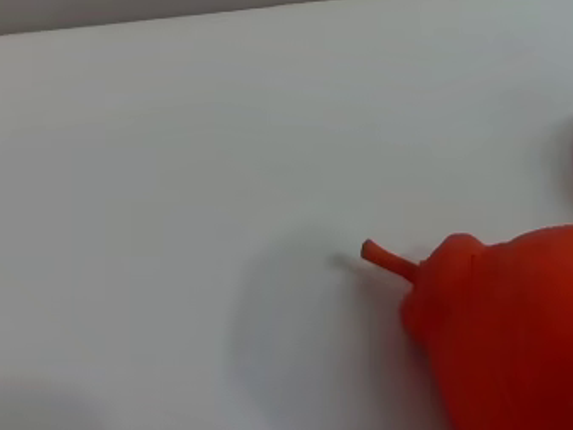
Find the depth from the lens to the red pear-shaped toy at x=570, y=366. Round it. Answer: From the lens, the red pear-shaped toy at x=570, y=366 is about 26 cm away.
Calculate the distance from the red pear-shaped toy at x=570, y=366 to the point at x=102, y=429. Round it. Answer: The point at x=102, y=429 lies at a distance from the red pear-shaped toy at x=570, y=366 of about 12 cm.
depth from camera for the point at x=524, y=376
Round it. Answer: The point at x=524, y=376 lies at roughly 26 cm from the camera.
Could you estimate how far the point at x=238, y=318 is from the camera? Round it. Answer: Measured from the camera, the point at x=238, y=318 is 29 cm away.
